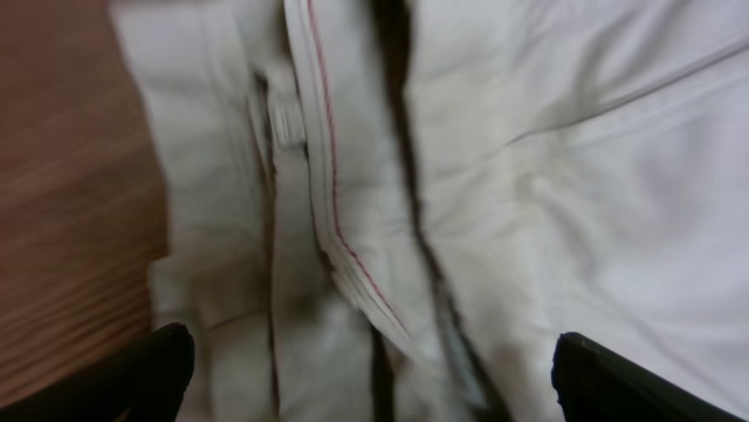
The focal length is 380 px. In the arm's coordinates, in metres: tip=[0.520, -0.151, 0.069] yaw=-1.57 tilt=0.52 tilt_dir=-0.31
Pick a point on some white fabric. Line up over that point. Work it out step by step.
White fabric: at (578, 95)
Going straight down, the gripper lands at: (347, 298)
Gap right in the image: about 0.116 m
Gap up in the image: about 0.097 m
Image right, in the arm's axes = (cos(yaw), sin(yaw)) = (cos(-1.57), sin(-1.57)) = (0.001, -1.000)
Image up, in the arm's axes = (-sin(yaw), cos(yaw)) = (1.000, 0.001)
Move = gap right * image right + gap up * image up = 0.116 * (0.001, -1.000) + 0.097 * (1.000, 0.001) = (0.097, -0.116) m
Target = tip + move = (0.520, -0.151) + (0.097, -0.116) = (0.617, -0.267) m
Distance to move = sqrt(0.097^2 + (-0.116)^2) = 0.151 m
Lined up before the move (within 0.02 m)? 0.151 >= 0.02, so no
